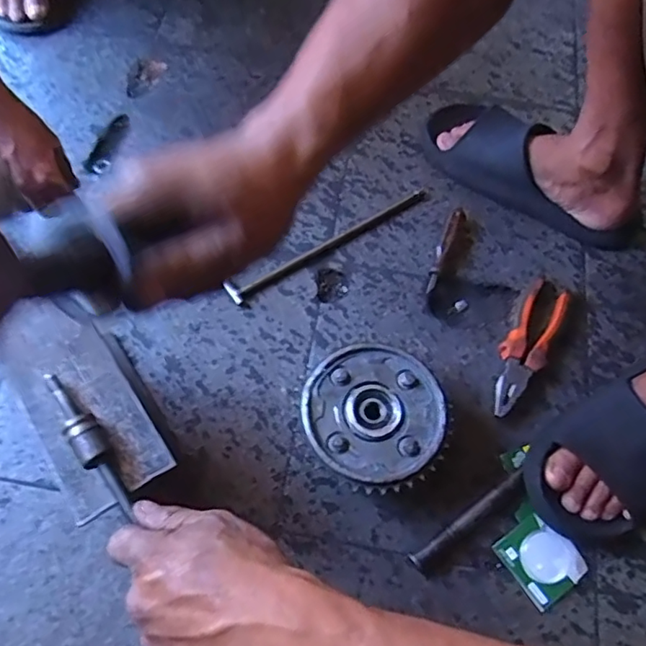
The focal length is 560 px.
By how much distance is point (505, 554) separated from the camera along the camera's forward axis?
521 millimetres

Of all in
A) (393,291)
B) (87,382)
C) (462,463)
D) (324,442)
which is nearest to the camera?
(87,382)

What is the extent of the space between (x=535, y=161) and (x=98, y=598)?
62.2cm

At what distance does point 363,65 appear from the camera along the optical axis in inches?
12.61

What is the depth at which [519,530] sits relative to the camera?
1.731 feet

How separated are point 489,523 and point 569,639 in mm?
113

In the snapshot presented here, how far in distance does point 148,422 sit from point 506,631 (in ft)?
1.187

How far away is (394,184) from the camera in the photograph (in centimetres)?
69.3

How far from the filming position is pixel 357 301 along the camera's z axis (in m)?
0.626

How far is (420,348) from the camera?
1.983ft

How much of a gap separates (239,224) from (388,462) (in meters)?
0.296

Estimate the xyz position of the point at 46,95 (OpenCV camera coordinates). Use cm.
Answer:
(-35.5, -29.2, 72.1)

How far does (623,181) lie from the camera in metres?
0.608

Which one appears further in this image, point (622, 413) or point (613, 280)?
point (613, 280)

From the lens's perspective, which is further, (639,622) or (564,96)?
(564,96)

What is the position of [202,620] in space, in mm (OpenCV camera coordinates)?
(-65, 160, 302)

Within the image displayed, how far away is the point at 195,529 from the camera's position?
0.333m

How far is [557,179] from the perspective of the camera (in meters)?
0.628

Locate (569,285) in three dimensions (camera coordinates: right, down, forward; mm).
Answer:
(283, -43, 643)

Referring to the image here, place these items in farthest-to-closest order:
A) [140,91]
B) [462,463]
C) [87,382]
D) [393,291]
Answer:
[140,91] > [393,291] > [462,463] > [87,382]

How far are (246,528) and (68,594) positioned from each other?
0.832 ft

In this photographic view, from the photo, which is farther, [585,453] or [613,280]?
[613,280]

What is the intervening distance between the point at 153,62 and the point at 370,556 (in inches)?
26.27
